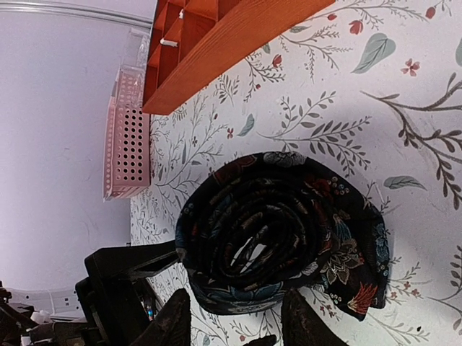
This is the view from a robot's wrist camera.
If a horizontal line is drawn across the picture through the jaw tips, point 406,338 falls below it.
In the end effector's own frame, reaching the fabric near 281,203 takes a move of 1.1 inches to the right, 0.5 inches up and 2.1 inches forward.
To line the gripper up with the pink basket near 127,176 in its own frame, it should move 8.2 inches to the left and 4.7 inches down.
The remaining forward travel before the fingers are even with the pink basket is 13.9 inches.
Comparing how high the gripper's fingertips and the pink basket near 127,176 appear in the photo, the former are lower.
